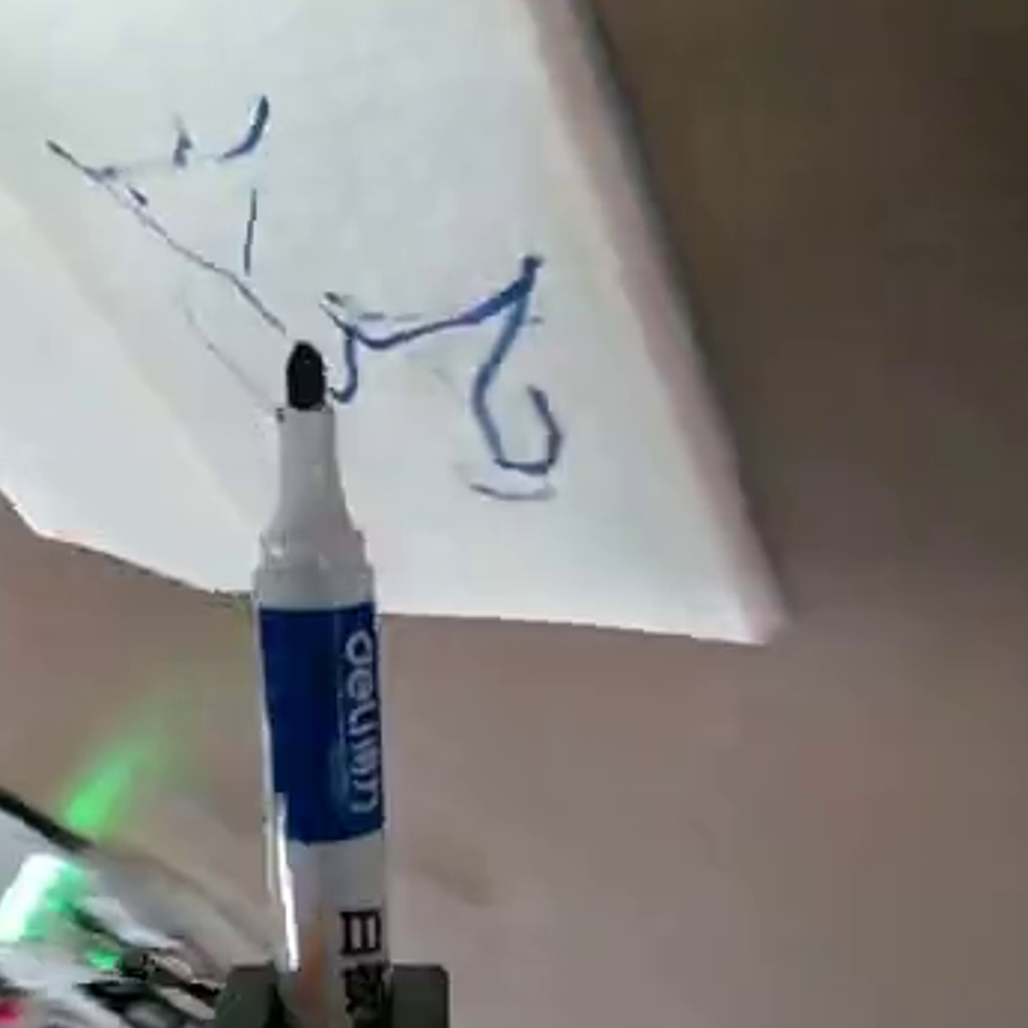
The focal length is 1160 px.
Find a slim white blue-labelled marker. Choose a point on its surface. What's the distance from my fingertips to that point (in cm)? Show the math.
Where the fingertips would meet: at (345, 1011), depth: about 15.6 cm
Slim white blue-labelled marker: at (317, 573), depth: about 12.3 cm
Forward = object depth - fingertip depth = 12.3 - 15.6 = -3.3 cm
Right of the fingertips: about -0.1 cm
Down from the fingertips: about -5.8 cm
Straight-line distance = sqrt(forward^2 + right^2 + down^2) = sqrt((-3.3)^2 + (-0.1)^2 + (-5.8)^2) = 6.7 cm
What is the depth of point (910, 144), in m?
0.158
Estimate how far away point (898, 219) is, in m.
0.168
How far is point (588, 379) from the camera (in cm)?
21.1
